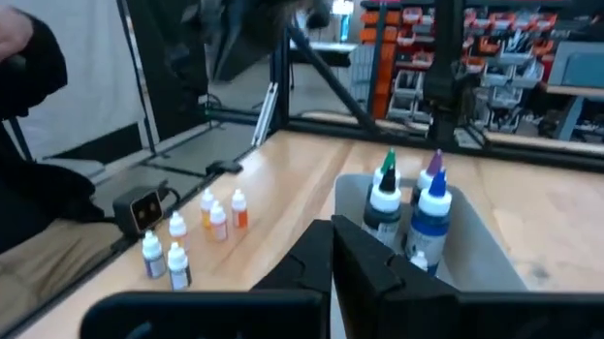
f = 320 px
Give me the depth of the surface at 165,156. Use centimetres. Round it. 257 centimetres
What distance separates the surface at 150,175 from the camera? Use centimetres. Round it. 224 centimetres
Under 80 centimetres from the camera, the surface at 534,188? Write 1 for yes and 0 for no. 1
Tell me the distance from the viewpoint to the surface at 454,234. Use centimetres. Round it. 33 centimetres
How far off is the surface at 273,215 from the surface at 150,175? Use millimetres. 2097 millimetres
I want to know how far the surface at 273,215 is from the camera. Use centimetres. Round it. 42 centimetres
